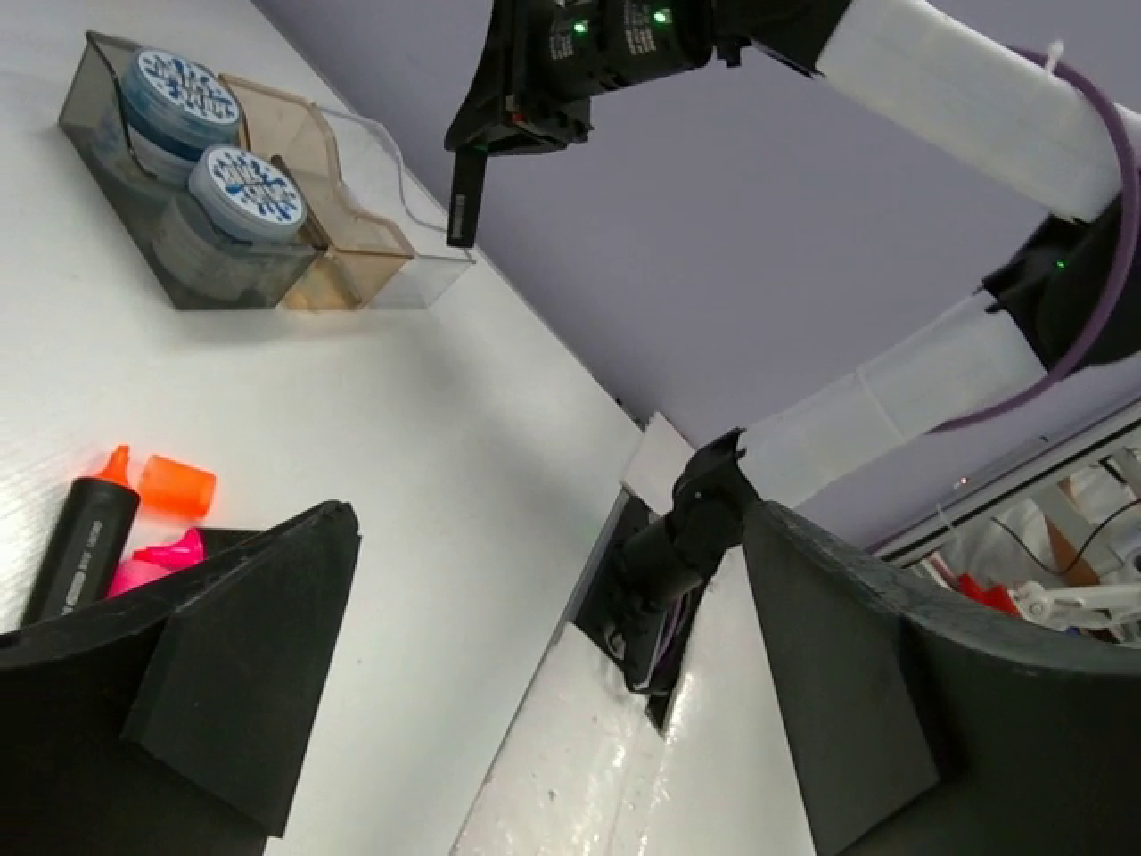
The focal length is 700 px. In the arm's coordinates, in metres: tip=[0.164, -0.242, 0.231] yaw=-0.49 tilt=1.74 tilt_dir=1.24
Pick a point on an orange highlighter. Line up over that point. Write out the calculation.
Orange highlighter: pixel (88, 541)
Going straight down, the gripper lands at: (143, 847)
Gap right in the picture ~ -0.076 m
Gap up in the picture ~ 0.093 m
Picture right, in the arm's axes = (cos(yaw), sin(yaw)) = (cos(-0.49), sin(-0.49)) = (0.882, -0.471)
Picture up, in the arm's axes = (-sin(yaw), cos(yaw)) = (0.471, 0.882)
Move = gap right * picture right + gap up * picture up = -0.076 * (0.882, -0.471) + 0.093 * (0.471, 0.882) = (-0.023, 0.118) m
Target = tip + move = (0.164, -0.242) + (-0.023, 0.118) = (0.141, -0.124) m
Distance to move = sqrt((-0.023)**2 + 0.118**2) = 0.120 m
Lined up already (within 0.02 m)? 0.120 >= 0.02, so no
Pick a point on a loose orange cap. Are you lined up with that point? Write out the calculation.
Loose orange cap: pixel (175, 485)
Going straight down, the gripper lands at: (143, 847)
Gap right in the picture ~ -0.059 m, after correcting for the viewing angle (in raw pixels, the point is right of the landing spot)
Gap up in the picture ~ 0.141 m
Picture right, in the arm's axes = (cos(yaw), sin(yaw)) = (cos(-0.49), sin(-0.49)) = (0.882, -0.471)
Picture up, in the arm's axes = (-sin(yaw), cos(yaw)) = (0.471, 0.882)
Move = gap right * picture right + gap up * picture up = -0.059 * (0.882, -0.471) + 0.141 * (0.471, 0.882) = (0.014, 0.152) m
Target = tip + move = (0.164, -0.242) + (0.014, 0.152) = (0.178, -0.090) m
Distance to move = sqrt(0.014**2 + 0.152**2) = 0.153 m
Lined up (within 0.02 m)? 0.153 >= 0.02, so no
